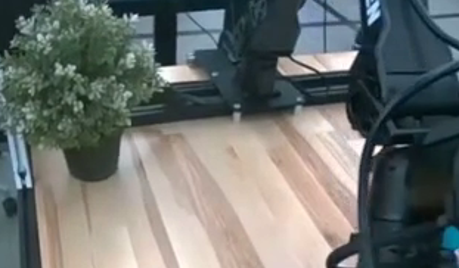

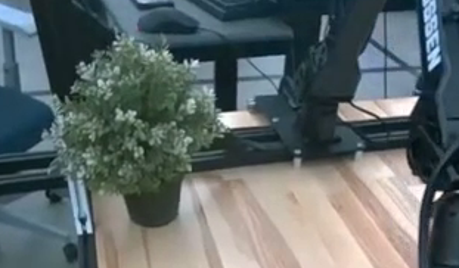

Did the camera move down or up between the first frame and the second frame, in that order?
up
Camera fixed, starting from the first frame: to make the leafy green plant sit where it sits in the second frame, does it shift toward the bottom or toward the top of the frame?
toward the bottom
